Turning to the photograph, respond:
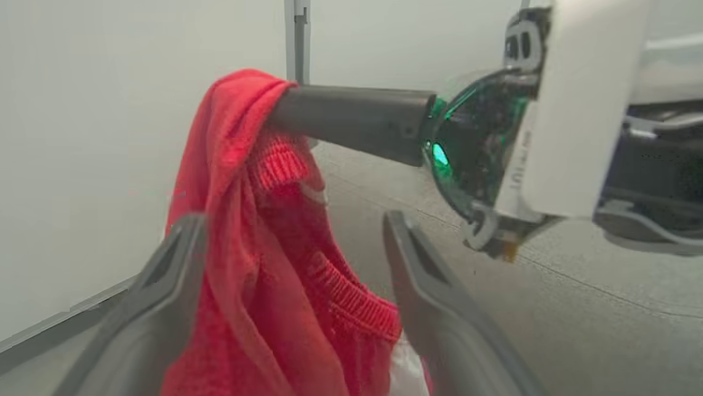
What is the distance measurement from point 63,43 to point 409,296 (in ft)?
2.126

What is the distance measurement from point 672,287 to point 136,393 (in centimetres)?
49.2

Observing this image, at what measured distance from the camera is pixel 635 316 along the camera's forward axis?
16.57 inches

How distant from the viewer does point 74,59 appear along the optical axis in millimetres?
565

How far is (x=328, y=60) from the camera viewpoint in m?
0.960

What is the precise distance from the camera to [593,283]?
0.444 m

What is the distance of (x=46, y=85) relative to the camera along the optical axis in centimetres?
55.1

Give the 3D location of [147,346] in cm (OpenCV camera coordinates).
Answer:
(-3.4, 2.5, 7.3)

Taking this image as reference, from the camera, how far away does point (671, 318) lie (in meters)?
0.416

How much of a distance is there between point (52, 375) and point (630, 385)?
0.774m

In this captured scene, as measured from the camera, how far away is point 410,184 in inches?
22.53

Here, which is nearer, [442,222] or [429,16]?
[442,222]

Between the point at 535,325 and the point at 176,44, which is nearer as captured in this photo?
the point at 535,325

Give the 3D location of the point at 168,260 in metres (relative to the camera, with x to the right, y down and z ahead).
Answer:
(-0.038, 0.013, 0.089)

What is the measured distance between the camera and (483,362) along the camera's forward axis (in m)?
0.070

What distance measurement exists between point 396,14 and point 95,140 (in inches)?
29.78

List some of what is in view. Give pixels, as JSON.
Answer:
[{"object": "garment", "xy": [265, 337]}]

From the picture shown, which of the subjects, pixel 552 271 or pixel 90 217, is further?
pixel 90 217
